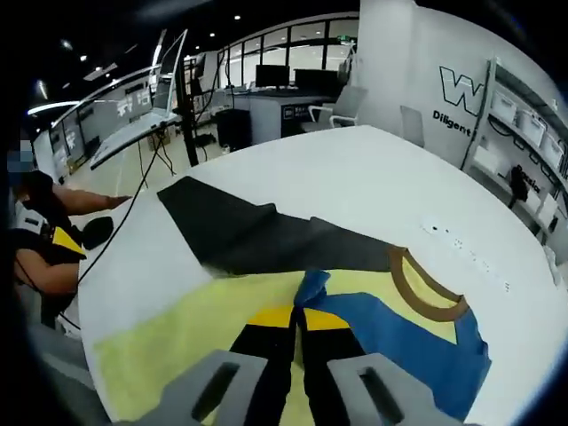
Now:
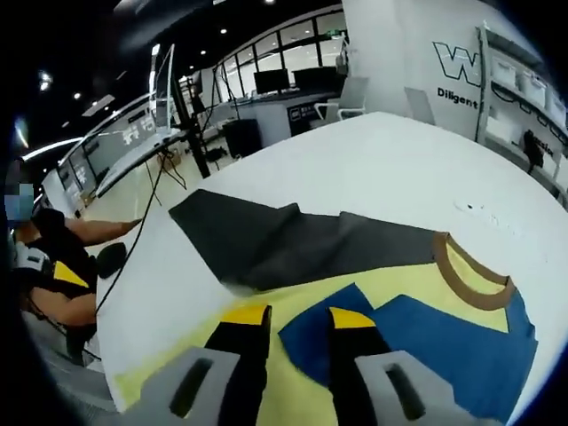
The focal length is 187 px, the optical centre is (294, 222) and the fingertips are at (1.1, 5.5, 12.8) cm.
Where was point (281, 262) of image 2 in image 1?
[255, 253]
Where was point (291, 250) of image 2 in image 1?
[264, 244]
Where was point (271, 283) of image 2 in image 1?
[244, 270]
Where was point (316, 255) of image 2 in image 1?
[286, 251]
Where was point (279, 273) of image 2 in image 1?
[252, 262]
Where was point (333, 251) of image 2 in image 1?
[301, 249]
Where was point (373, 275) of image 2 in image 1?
[333, 274]
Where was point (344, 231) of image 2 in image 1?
[313, 234]
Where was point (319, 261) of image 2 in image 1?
[288, 256]
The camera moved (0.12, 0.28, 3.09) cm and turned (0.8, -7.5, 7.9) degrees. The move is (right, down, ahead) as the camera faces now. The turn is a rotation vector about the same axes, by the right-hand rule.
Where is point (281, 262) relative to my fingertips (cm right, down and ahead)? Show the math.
Same point in image 1: (255, 253)
Lens distortion: small
Without the rotation = (255, 253) rotated by (-0.8, 7.5, -7.9) degrees = (285, 258)
Parallax in x = 285 - 281 = 4 px, too small to triangulate
Depth by eye ≈ 16.8 cm
Right of the camera = (x - centre x) * depth / focal length = (281 - 294) * 16.8 / 187 = -1.2 cm
Down from the camera = (y - centre y) * depth / focal length = (262 - 222) * 16.8 / 187 = 3.6 cm
From the fingertips = (right, down, depth) - fingertips = (-1.2, 3.6, 16.8) - (1.1, 5.5, 12.8) = (-2.3, -1.9, 4.0) cm
Would closing now pinch that exact spot? no
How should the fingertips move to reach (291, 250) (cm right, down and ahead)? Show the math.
Same point in image 1: (264, 244)
Lens distortion: small
Without the rotation = (264, 244) rotated by (-0.8, 7.5, -7.9) degrees = (292, 249)
Parallax in x = 292 - 291 = 1 px, too small to triangulate
Depth by eye ≈ 18.0 cm
Right of the camera = (x - centre x) * depth / focal length = (291 - 294) * 18.0 / 187 = -0.3 cm
Down from the camera = (y - centre y) * depth / focal length = (250 - 222) * 18.0 / 187 = 2.7 cm
From the fingertips = (right, down, depth) - fingertips = (-0.3, 2.7, 18.0) - (1.1, 5.5, 12.8) = (-1.4, -2.8, 5.2) cm
Would closing now pinch that exact spot? no
